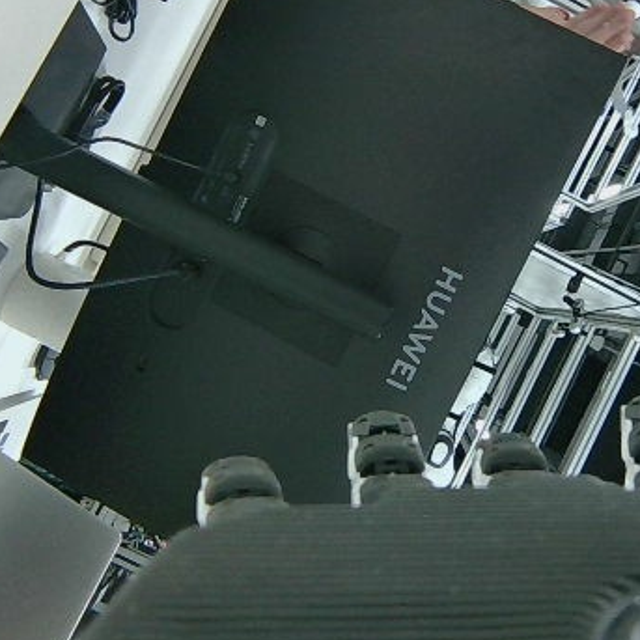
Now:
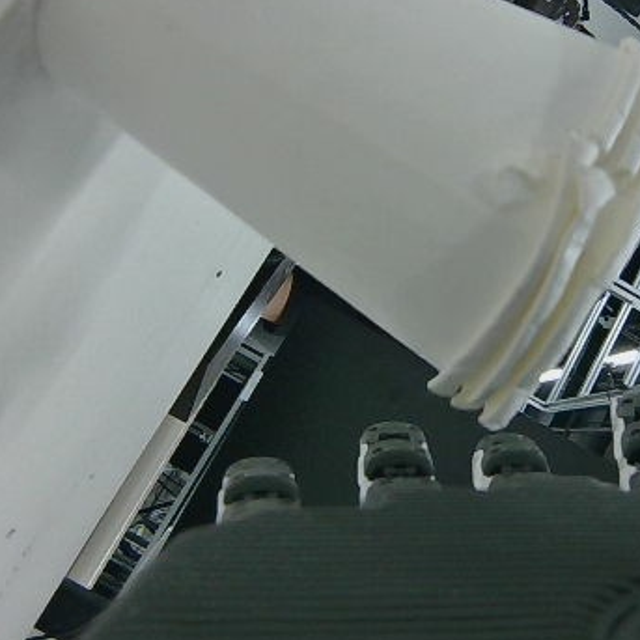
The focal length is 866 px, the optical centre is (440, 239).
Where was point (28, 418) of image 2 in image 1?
out of view
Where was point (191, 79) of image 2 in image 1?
out of view
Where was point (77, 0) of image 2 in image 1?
out of view
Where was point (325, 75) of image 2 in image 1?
out of view
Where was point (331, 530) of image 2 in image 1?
on the gripper
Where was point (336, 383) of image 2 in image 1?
out of view
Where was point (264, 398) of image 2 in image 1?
out of view
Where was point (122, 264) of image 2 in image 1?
out of view
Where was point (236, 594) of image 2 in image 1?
on the gripper
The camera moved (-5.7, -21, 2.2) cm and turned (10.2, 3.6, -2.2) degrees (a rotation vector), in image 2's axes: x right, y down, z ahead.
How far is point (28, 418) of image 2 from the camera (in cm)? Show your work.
Match in image 1: out of view, so can't triangulate
Estimated depth ≈ 28.8 cm
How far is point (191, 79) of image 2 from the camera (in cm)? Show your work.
Match in image 1: out of view, so can't triangulate
Estimated depth ≈ 16.1 cm
